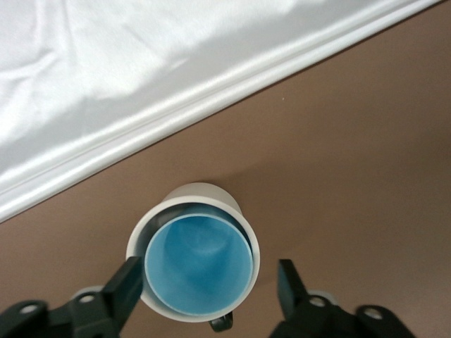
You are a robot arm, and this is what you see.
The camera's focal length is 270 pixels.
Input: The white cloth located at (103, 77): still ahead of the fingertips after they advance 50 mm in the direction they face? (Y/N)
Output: Y.
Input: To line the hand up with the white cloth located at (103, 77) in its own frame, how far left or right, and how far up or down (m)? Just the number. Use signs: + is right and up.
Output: [-0.103, 0.141]
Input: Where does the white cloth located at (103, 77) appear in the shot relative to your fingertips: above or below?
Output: Above.
